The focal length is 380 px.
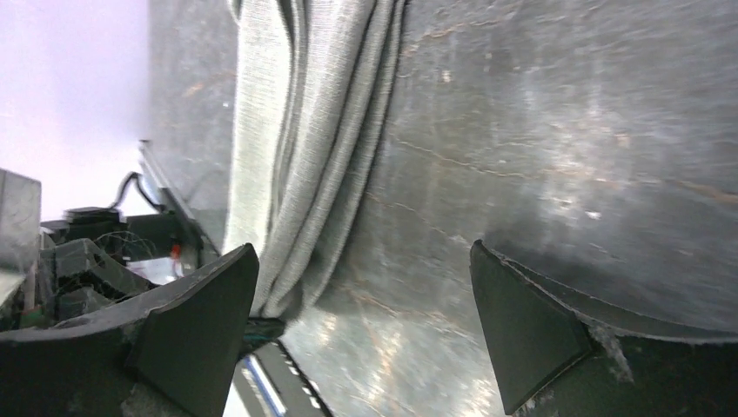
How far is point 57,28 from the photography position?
592 mm

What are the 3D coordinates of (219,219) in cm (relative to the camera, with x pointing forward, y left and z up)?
(40.3, 15.8, -1.0)

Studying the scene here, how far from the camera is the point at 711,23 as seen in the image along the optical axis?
0.09 metres

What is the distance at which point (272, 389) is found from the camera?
0.33 meters

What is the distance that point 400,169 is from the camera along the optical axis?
0.605ft

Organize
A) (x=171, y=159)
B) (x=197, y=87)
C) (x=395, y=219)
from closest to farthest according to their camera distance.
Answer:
(x=395, y=219) < (x=197, y=87) < (x=171, y=159)

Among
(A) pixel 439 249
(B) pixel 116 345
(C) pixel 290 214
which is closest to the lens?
(B) pixel 116 345

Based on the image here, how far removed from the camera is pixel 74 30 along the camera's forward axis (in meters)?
0.60

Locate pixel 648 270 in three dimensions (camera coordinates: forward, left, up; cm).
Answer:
(10.9, -8.2, -1.8)

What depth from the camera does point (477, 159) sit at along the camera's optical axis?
0.15 meters

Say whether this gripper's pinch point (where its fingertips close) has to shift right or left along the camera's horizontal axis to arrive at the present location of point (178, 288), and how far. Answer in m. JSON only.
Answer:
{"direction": "left", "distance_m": 0.047}

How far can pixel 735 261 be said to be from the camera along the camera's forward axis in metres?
0.10

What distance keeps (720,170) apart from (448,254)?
0.09m

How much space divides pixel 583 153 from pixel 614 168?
1.0 cm

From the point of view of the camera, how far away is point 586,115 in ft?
0.39

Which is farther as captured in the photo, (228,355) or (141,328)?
(228,355)

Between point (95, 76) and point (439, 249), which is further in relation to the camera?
point (95, 76)

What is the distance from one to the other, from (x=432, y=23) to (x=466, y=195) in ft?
0.25

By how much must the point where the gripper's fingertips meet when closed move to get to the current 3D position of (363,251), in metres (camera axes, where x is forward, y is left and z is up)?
(0.063, 0.001, -0.007)

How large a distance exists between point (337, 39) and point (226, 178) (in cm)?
23.3

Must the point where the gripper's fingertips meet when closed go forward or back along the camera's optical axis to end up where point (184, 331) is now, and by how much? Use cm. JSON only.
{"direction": "back", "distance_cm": 6.0}

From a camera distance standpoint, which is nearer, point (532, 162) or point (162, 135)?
point (532, 162)

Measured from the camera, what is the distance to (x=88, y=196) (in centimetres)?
71.9

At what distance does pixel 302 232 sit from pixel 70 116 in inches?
26.31

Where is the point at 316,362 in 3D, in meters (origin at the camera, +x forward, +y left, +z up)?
(0.267, 0.036, -0.109)

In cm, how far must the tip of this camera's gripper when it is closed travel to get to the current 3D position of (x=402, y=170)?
5.3

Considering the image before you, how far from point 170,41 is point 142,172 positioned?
0.34 m
